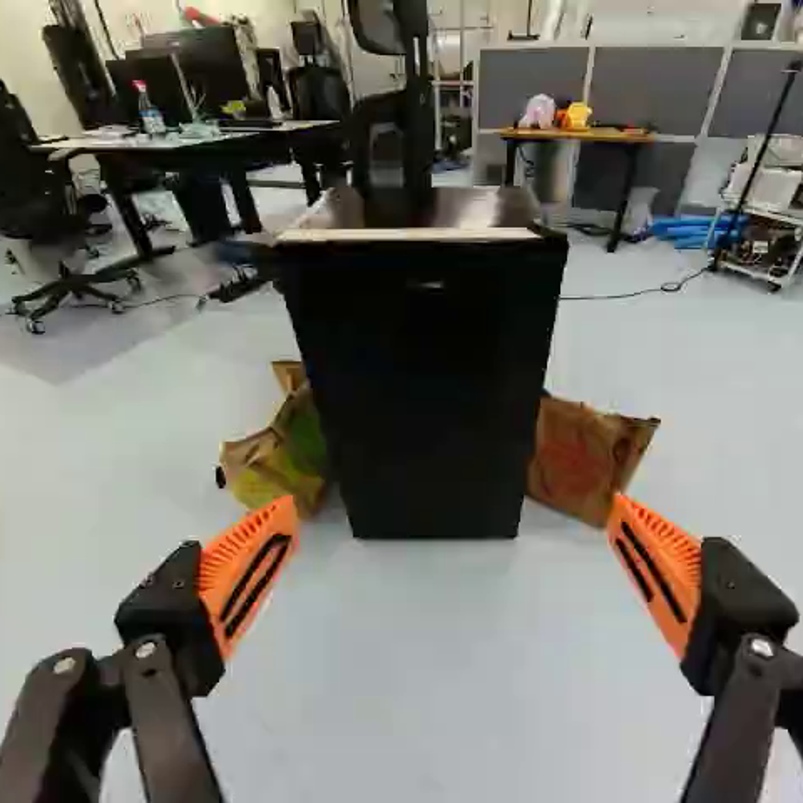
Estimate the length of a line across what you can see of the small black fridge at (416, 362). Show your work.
True size ≈ 44.2 cm
Edge pixels: (304, 361), (545, 364)
Size in the image = √((545 - 304)² + (364 - 361)²) = 241 px
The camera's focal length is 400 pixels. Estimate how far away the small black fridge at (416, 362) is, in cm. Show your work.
Distance from the camera = focal length × true size / size in the image = 400 × 44.2 / 241 = 73.4 cm
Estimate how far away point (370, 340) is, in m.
0.70
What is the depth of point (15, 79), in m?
4.07
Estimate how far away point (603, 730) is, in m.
0.79
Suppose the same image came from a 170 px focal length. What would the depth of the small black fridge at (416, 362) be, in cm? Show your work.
Distance from the camera = focal length × true size / size in the image = 170 × 44.2 / 241 = 31.2 cm
